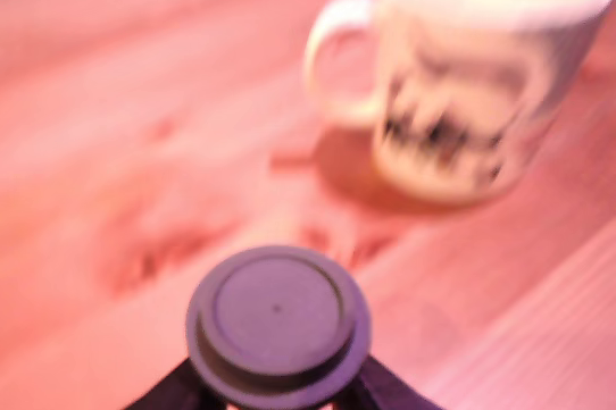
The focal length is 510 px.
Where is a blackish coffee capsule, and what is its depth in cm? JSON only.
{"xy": [279, 321], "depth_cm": 9.1}
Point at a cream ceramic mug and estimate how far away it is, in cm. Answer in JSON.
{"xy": [483, 38], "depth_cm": 17.1}
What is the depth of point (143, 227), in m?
0.22
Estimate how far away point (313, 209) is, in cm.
22.6
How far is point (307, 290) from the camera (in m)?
0.10
